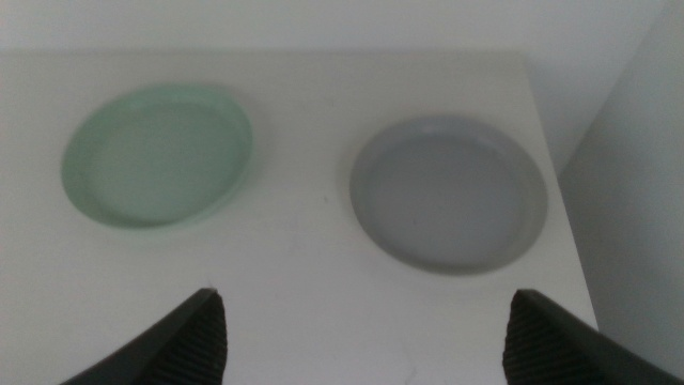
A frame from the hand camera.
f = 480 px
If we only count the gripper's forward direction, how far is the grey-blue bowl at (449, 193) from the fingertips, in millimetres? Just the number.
345

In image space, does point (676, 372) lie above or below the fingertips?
below

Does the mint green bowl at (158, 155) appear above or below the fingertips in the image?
above

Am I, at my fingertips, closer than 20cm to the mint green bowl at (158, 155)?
no

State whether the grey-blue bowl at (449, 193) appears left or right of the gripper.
right

